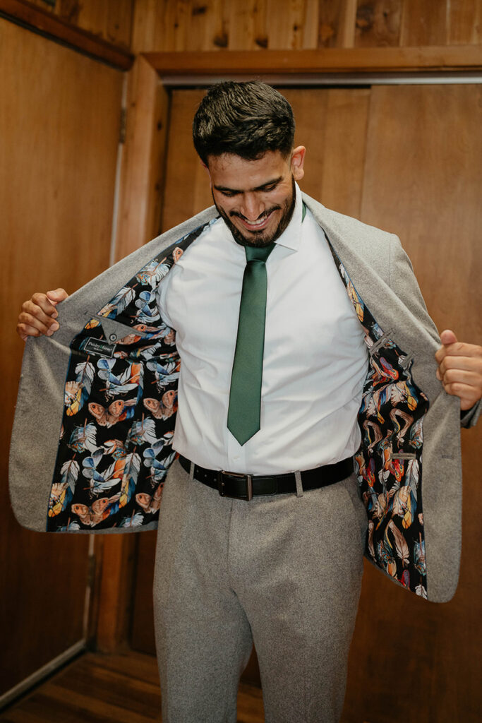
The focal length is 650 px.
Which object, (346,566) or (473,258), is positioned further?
(473,258)

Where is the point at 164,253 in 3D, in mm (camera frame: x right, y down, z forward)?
(-176, -246, 1489)

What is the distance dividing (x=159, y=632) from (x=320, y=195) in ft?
5.06

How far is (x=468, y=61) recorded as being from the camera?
2043 mm

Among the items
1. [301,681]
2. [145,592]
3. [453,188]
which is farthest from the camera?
[145,592]

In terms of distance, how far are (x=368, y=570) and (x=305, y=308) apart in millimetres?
1283

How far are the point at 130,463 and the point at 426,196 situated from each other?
1.31 metres

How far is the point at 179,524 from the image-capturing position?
1.43m

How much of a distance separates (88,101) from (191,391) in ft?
4.49

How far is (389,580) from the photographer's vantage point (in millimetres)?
2262

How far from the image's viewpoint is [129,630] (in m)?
2.68

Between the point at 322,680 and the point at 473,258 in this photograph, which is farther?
the point at 473,258

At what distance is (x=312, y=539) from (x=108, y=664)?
1617mm

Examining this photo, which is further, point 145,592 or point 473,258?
point 145,592

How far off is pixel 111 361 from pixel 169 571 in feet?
1.74

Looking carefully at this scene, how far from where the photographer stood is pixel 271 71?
7.43 feet

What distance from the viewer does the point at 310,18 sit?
2207 mm

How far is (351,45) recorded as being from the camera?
2170mm

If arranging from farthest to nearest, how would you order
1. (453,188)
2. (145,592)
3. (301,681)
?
(145,592), (453,188), (301,681)

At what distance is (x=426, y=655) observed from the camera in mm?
2240

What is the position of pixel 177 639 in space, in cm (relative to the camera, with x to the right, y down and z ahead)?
(-14, 60, 141)

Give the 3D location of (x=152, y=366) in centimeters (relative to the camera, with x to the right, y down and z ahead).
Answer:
(-23, 1, 165)

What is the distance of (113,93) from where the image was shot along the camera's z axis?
7.92 feet
